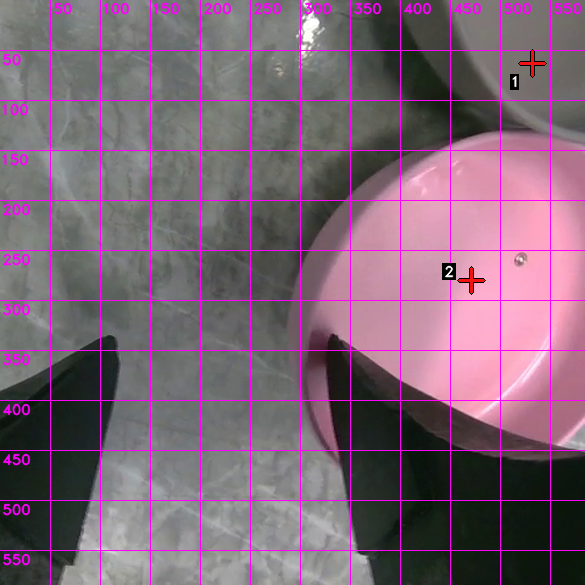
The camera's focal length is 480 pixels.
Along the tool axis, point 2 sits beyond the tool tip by 2.0 centimeters.
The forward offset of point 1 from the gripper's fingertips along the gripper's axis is 5.1 centimeters.
